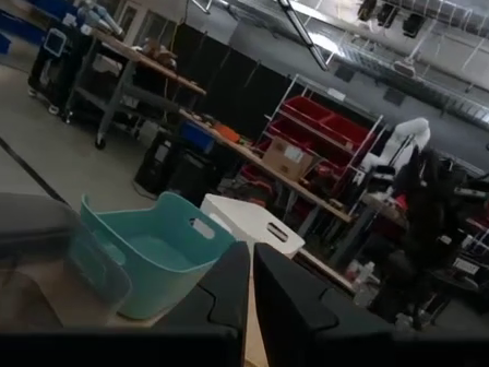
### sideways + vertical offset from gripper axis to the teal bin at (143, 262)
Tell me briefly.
You'd move 8.4 cm to the left and 11.0 cm down.

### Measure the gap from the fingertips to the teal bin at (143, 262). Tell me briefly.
I estimate 23.5 cm.

